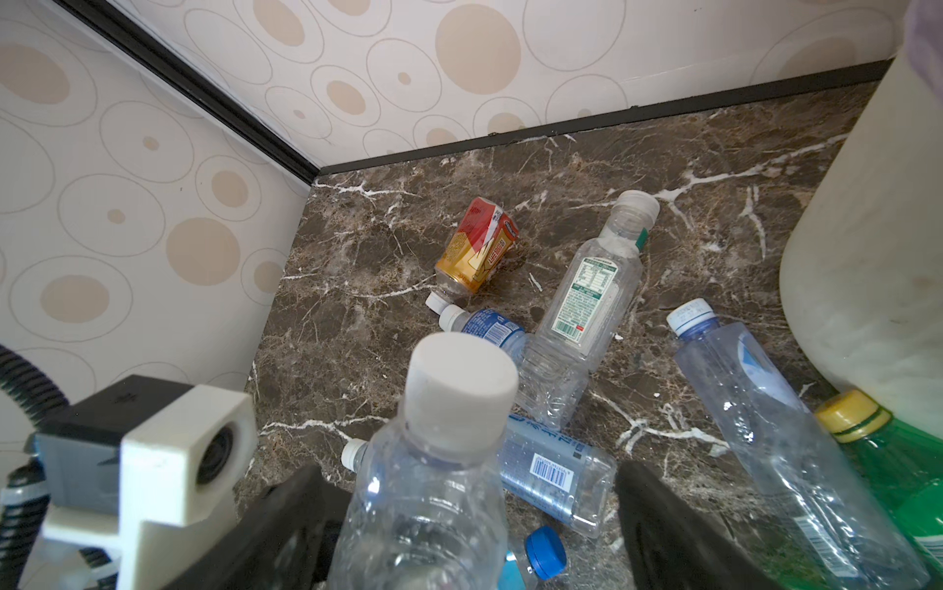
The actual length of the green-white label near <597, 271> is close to 0.07 meters.
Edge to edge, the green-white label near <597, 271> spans 0.03 meters.
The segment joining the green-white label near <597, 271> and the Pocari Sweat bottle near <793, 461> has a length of 0.17 meters.
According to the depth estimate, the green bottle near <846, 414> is 0.21 meters from the camera.
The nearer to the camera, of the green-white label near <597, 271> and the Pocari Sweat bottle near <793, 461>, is the Pocari Sweat bottle.
